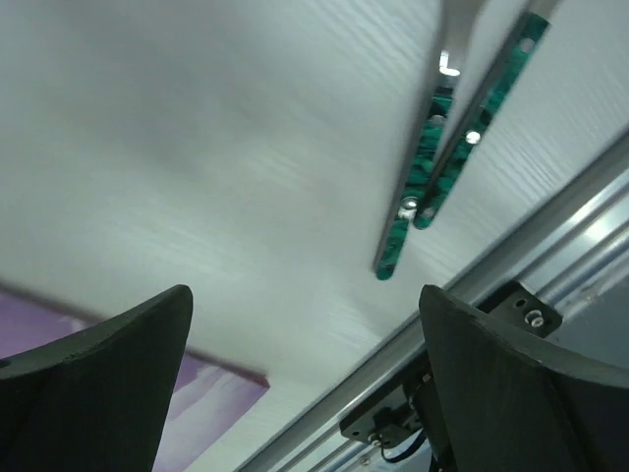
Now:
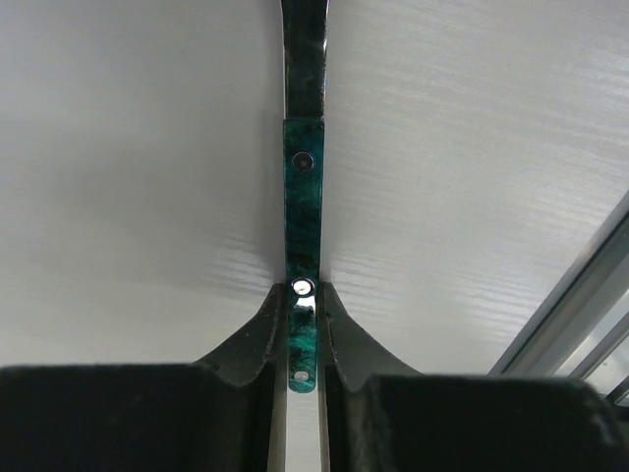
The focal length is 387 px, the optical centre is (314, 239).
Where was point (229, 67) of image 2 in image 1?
out of view
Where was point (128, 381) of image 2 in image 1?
on the gripper
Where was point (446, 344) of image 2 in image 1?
[480, 206]
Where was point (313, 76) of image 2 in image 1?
out of view
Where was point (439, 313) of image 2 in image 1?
[491, 175]
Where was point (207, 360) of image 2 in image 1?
on the gripper
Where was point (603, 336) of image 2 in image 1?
[561, 234]
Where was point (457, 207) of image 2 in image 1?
[545, 92]
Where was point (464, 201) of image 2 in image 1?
[551, 89]
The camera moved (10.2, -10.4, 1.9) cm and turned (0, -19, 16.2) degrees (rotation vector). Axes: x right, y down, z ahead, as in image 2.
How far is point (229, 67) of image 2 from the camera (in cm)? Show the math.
In image 1: out of view, so can't triangulate
Estimated depth ~ 10.7 cm
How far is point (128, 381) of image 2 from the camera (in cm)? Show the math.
In image 1: it moves with the camera, so can't triangulate
Estimated depth ~ 3.3 cm
